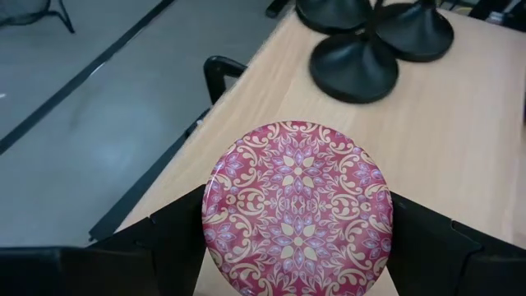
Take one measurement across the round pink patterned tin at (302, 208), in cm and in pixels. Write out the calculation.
True size ≈ 6.0 cm
Edges: (202, 208), (392, 208)
Apparent size = 392 − 202 = 190 px
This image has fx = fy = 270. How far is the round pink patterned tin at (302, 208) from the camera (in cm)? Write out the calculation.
Distance = focal length × true size / apparent size = 270 × 6.0 / 190 = 8.5 cm
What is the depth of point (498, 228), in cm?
14.7
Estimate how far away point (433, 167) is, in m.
0.165
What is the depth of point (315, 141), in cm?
9.1
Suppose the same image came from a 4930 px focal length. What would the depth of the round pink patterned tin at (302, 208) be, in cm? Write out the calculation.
Distance = focal length × true size / apparent size = 4930 × 6.0 / 190 = 155.7 cm
